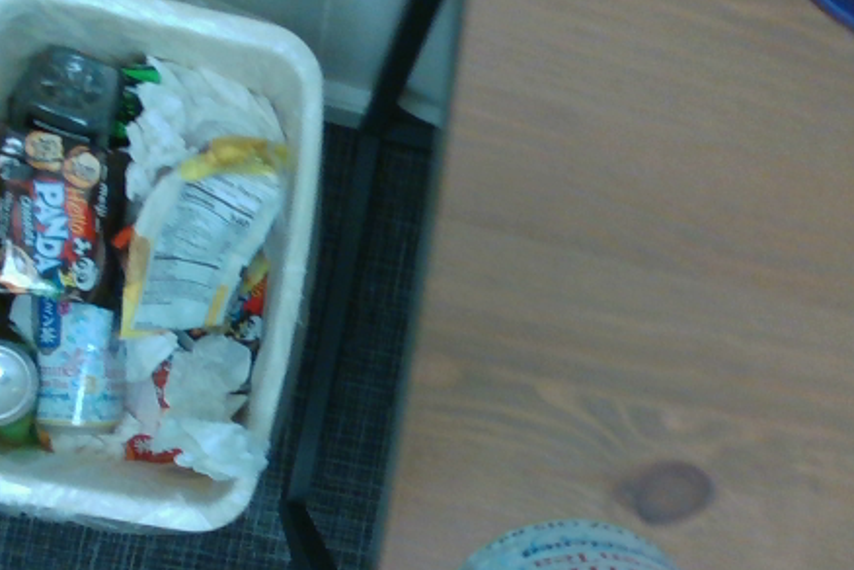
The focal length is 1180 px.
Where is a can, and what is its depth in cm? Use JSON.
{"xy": [77, 342], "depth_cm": 76.9}
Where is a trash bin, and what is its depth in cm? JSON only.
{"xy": [28, 10], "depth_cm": 70.4}
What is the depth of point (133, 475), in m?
0.770
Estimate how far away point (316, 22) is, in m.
0.852
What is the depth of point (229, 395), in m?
0.795
